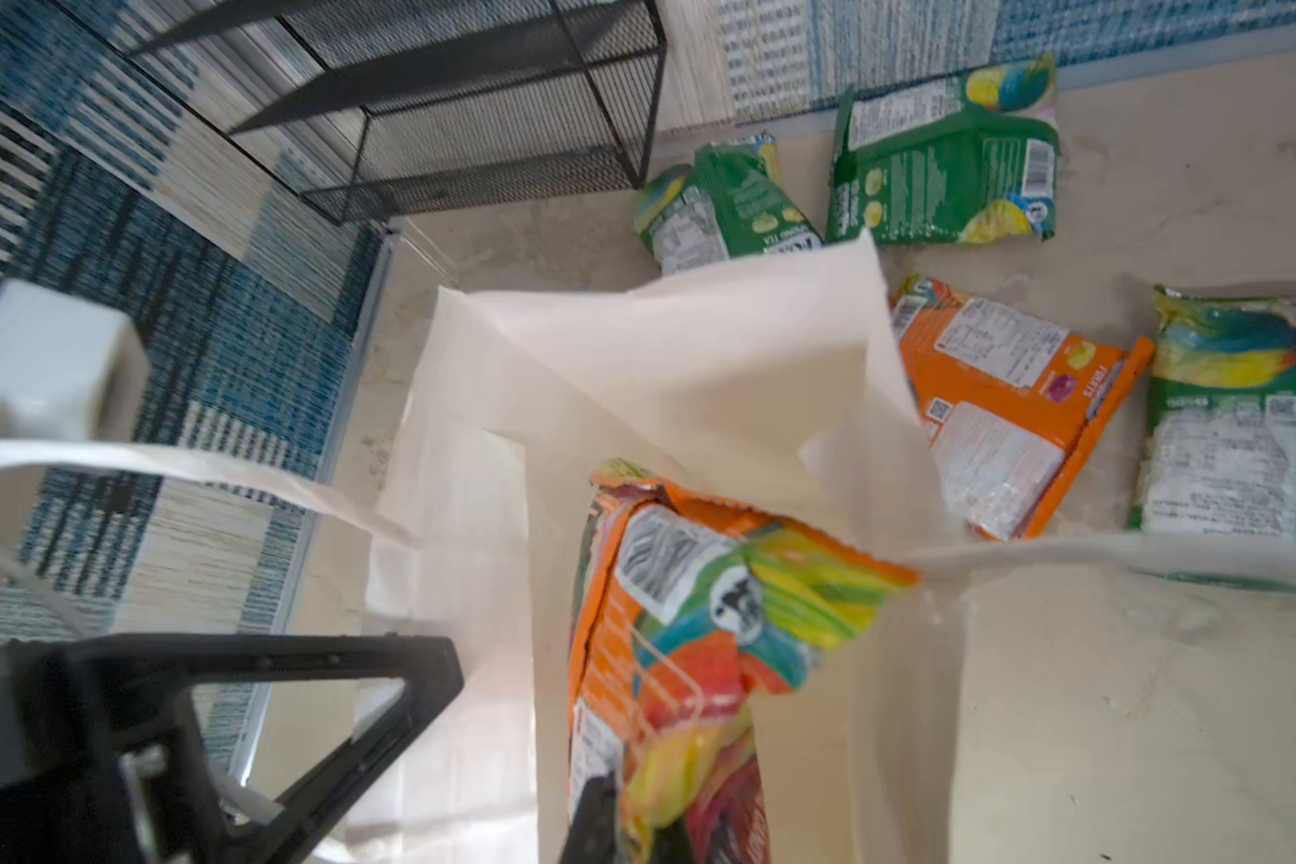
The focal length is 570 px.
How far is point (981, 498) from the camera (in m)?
0.34
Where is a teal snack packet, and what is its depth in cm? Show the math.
Location: (1293, 384)
Edges: (1283, 537), (1294, 297)
Span in the image = sqrt((1294 - 1283)^2 + (537 - 297)^2) = 240 px
Actual span: about 12.6 cm
Depth = focal length * actual span / span in the image = 570 * 12.6 / 240 = 29.9 cm
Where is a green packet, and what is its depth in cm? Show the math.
Location: (947, 148)
Edges: (938, 79), (945, 242)
Span in the image = sqrt((945 - 938)^2 + (242 - 79)^2) = 163 px
Actual span: about 11.6 cm
Depth = focal length * actual span / span in the image = 570 * 11.6 / 163 = 40.6 cm
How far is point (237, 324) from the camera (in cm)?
57.2
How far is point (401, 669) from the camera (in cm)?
14.8
